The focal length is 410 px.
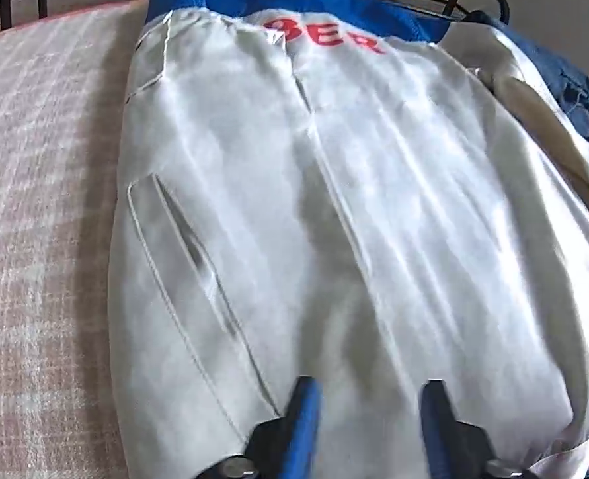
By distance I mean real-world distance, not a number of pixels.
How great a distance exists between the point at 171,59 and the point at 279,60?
0.094 metres

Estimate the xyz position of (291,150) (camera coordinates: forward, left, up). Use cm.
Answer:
(28.1, 0.3, 6.2)

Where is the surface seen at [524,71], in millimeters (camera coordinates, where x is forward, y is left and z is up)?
(451, -292, 235)

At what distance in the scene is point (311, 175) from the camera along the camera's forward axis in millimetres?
270

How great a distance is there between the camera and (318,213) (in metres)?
0.252

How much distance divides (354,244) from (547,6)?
1.724m

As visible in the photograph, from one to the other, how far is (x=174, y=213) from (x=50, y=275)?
0.309ft

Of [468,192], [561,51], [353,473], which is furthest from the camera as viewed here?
[561,51]

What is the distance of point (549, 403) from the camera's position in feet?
0.678

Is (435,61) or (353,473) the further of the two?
(435,61)

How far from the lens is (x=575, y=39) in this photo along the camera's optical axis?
45.86 inches

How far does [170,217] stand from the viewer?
22.2 centimetres

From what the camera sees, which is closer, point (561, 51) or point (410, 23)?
point (410, 23)

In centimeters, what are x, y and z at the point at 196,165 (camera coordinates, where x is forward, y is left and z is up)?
(25.3, 6.3, 4.7)

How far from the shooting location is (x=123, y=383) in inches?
6.92

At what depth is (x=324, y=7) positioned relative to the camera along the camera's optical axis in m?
0.516

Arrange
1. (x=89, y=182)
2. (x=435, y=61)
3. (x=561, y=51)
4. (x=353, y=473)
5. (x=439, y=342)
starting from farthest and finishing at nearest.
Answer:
1. (x=561, y=51)
2. (x=435, y=61)
3. (x=89, y=182)
4. (x=439, y=342)
5. (x=353, y=473)

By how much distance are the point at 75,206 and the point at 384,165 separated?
23.6cm

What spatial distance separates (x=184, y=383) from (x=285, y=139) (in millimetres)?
180

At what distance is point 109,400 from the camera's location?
186 millimetres

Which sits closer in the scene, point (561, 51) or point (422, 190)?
point (422, 190)

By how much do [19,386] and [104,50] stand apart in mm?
379

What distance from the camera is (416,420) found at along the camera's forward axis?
0.548ft
